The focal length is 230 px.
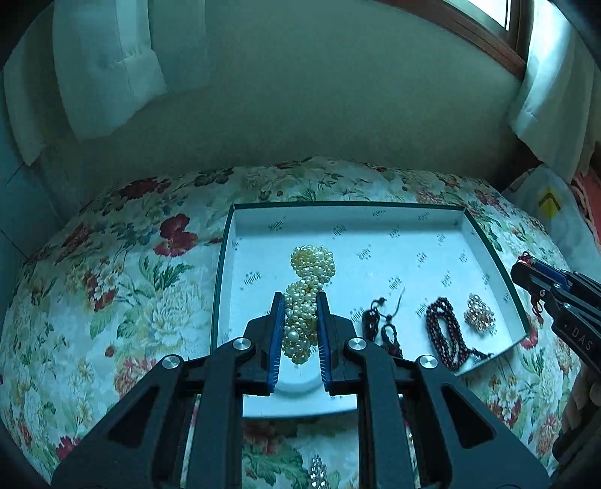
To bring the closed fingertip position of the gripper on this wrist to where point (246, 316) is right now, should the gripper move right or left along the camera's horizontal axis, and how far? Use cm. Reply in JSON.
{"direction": "left", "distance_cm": 4.8}

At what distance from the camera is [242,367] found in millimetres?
69

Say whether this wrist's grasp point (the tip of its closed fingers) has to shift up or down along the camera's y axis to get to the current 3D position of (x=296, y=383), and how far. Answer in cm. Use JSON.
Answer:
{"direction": "down", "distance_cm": 7.5}

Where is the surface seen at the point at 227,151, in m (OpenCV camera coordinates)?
(-0.139, -0.175, 0.402)

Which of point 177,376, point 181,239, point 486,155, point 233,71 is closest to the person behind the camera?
point 177,376

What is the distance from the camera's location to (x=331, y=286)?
226 millimetres

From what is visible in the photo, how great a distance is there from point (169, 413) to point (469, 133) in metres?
0.72

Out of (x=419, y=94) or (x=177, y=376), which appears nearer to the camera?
(x=177, y=376)

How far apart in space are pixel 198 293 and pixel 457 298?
285mm

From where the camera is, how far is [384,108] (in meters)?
0.40

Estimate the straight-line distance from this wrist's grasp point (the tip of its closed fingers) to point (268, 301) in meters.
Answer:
0.09

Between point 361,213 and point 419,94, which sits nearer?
point 361,213

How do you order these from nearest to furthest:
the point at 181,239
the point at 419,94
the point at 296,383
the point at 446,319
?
the point at 296,383 → the point at 446,319 → the point at 181,239 → the point at 419,94

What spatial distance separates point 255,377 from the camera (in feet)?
0.21

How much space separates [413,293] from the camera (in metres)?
0.22

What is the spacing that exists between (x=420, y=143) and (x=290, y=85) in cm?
32.9

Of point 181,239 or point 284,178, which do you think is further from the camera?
point 284,178

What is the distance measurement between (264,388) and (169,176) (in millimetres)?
431

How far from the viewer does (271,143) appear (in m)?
0.42

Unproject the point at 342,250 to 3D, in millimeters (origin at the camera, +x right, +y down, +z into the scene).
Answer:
(47, 8, 257)

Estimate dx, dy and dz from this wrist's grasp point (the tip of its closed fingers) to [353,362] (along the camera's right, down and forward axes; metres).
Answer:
(0.019, 0.007, -0.058)

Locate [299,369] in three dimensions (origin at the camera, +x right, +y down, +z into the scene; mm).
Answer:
(-1, 104, 170)

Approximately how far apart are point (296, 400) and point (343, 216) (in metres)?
0.20

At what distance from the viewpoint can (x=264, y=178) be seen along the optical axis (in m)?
0.37

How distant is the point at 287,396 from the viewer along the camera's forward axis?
0.507ft

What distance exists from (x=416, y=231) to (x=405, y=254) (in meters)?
0.05

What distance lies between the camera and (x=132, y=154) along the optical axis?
0.35 m
